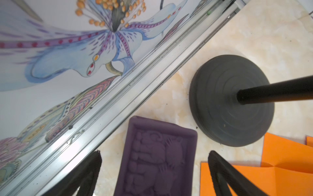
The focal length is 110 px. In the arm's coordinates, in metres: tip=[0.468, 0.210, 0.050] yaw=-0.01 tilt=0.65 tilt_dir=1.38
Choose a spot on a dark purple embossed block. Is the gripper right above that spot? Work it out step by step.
Dark purple embossed block: at (157, 161)
Spot straight below the gripper: (155, 157)
Gap right in the image ≈ -0.001 m
Gap up in the image ≈ 0.005 m (measured parallel to the ground, though from here the point appears below the landing spot)
Image right, in the arm's axes = (cos(yaw), sin(yaw)) = (cos(-0.01), sin(-0.01)) = (1.000, -0.010)
Image up, in the arm's axes = (-sin(yaw), cos(yaw)) = (0.010, 1.000)
Move = gap right × image right + gap up × image up = -0.001 × (1.000, -0.010) + 0.005 × (0.010, 1.000) = (-0.001, 0.005) m
New position = tip + move = (0.468, 0.210) + (-0.001, 0.005) = (0.467, 0.215) m
Length of the move = √((-0.001)² + 0.005²) = 0.005 m
Lined up (within 0.02 m)? 0.005 < 0.02, so yes
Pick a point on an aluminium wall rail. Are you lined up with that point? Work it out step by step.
Aluminium wall rail: at (118, 110)
Spot straight below the gripper: (155, 157)
Gap right in the image ≈ -0.049 m
Gap up in the image ≈ 0.043 m
Image right, in the arm's axes = (cos(yaw), sin(yaw)) = (cos(-0.01), sin(-0.01)) = (1.000, -0.010)
Image up, in the arm's axes = (-sin(yaw), cos(yaw)) = (0.010, 1.000)
Move = gap right × image right + gap up × image up = -0.049 × (1.000, -0.010) + 0.043 × (0.010, 1.000) = (-0.049, 0.043) m
New position = tip + move = (0.468, 0.210) + (-0.049, 0.043) = (0.419, 0.253) m
Length of the move = √((-0.049)² + 0.043²) = 0.065 m
Lined up (within 0.02 m)? 0.065 ≥ 0.02, so no
